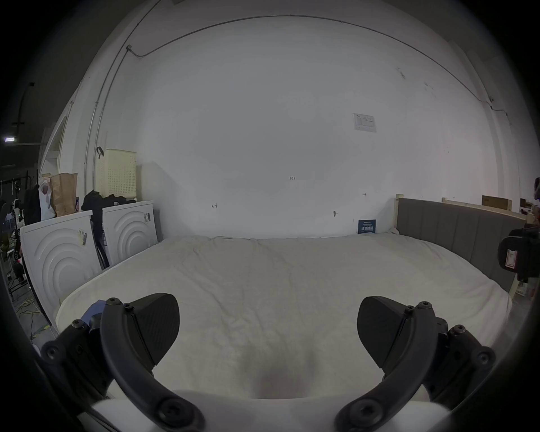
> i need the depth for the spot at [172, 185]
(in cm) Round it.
128 centimetres.
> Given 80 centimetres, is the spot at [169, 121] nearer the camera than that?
No.
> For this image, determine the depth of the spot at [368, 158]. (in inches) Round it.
44 inches.
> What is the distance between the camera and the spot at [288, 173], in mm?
1197 millimetres.
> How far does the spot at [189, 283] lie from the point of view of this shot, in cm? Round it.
56 centimetres.
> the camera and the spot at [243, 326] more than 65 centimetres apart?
No.
